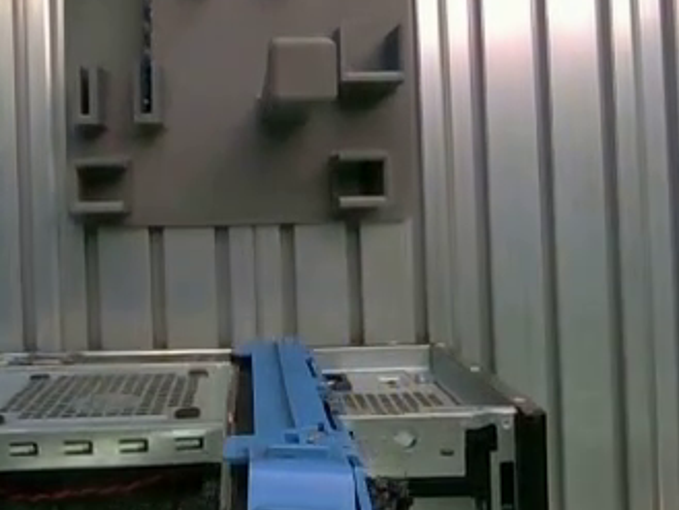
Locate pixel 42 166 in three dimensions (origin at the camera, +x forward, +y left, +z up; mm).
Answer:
(473, 179, 53)

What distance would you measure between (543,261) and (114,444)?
294mm

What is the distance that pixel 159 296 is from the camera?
1.603 ft

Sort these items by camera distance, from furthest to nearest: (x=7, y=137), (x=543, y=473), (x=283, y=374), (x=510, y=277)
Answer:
(x=510, y=277) > (x=7, y=137) > (x=543, y=473) > (x=283, y=374)

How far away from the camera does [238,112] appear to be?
0.48 meters

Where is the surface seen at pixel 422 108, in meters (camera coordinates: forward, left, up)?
(0.499, -0.049, 0.089)

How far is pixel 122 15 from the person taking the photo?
0.46 m

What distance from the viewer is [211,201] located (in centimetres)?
48.1

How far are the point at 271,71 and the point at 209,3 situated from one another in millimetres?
148

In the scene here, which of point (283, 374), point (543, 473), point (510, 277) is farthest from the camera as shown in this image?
point (510, 277)

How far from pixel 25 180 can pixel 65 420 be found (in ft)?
0.64

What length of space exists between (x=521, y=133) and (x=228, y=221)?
0.18 meters

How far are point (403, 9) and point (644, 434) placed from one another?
297 mm

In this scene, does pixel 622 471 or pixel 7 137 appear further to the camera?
pixel 622 471

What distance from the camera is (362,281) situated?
0.50 meters

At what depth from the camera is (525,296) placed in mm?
514

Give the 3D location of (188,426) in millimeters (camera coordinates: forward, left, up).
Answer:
(326, 60, -68)

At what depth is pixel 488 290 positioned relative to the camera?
1.675 ft

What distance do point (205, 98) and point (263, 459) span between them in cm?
35.7

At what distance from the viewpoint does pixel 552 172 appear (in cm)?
51.1

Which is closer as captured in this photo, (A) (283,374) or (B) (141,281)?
(A) (283,374)

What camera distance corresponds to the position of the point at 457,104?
0.50 metres
